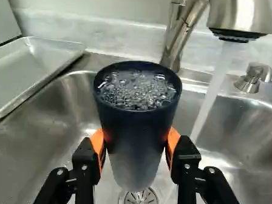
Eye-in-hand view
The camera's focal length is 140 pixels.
Q1. Does the soap pump at (253, 78) appear closer to the camera than the faucet at (238, 4) in this picture? True or false?
A1. false

Q2. Is the point at (91, 118) nearer the camera than the shallow metal tray at (8, 78) is? True or false?
A2. false

Q3. Give me the depth of the point at (161, 184). Report lengths in meters. No need to be exact.
A3. ~0.39 meters

